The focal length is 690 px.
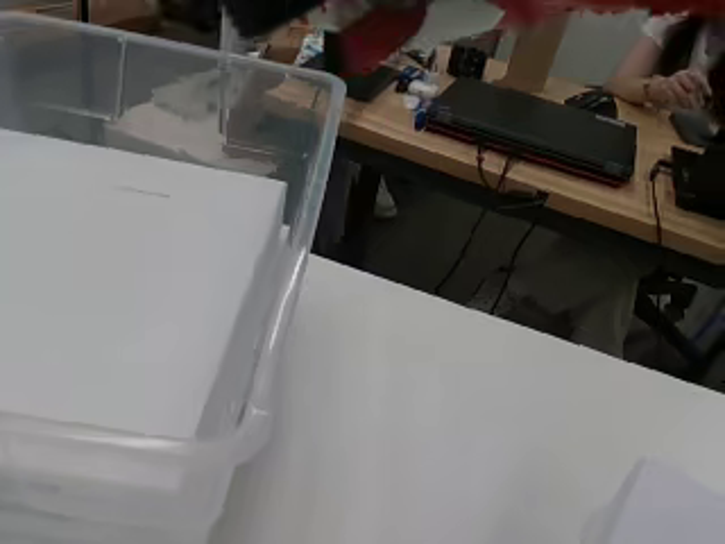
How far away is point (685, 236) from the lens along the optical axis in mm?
1051

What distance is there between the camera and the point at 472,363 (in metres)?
0.609

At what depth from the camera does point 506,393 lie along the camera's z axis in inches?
23.13

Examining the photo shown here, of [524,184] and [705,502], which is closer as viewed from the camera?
[705,502]

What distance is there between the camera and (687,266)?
3.543 feet

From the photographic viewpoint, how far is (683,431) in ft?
1.916

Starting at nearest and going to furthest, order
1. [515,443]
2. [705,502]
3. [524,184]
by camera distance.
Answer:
[705,502], [515,443], [524,184]

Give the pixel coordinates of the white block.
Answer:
(125, 282)

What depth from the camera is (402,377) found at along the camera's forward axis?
58.3cm

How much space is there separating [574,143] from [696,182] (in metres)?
0.202

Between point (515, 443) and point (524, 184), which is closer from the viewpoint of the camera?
point (515, 443)

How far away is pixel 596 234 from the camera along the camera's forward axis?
111.2 centimetres

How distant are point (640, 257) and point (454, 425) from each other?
0.678 m

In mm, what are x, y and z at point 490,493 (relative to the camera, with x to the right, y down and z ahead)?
(91, 161, 503)

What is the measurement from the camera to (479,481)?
0.509 meters

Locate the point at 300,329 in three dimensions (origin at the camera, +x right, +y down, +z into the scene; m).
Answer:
(-0.058, 0.052, 0.610)

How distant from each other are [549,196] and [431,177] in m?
0.198

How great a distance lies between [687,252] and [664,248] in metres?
0.033
